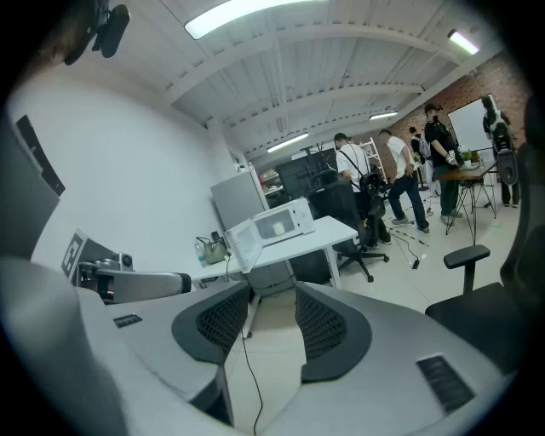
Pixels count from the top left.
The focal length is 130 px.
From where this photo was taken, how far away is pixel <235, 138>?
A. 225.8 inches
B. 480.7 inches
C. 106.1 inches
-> C
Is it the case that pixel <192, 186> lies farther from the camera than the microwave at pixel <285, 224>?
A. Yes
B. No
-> A
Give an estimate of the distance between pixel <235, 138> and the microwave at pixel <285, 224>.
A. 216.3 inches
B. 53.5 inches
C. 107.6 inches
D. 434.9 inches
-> C
